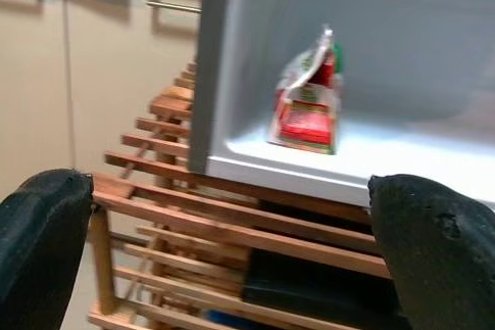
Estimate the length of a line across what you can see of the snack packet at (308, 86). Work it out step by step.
Real size ≈ 10.3 cm
Opposite edges: (301, 149), (314, 45)
Apparent size = sqrt((314 - 301)^2 + (149 - 45)^2) = 105 px
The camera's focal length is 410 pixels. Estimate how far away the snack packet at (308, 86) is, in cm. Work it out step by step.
Distance from the camera = focal length * real size / apparent size = 410 * 10.3 / 105 = 40.2 cm
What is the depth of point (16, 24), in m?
0.886
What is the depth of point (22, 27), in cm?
88.7
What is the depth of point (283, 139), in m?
0.409
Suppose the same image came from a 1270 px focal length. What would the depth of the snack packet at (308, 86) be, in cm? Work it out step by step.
Distance from the camera = focal length * real size / apparent size = 1270 * 10.3 / 105 = 124.6 cm
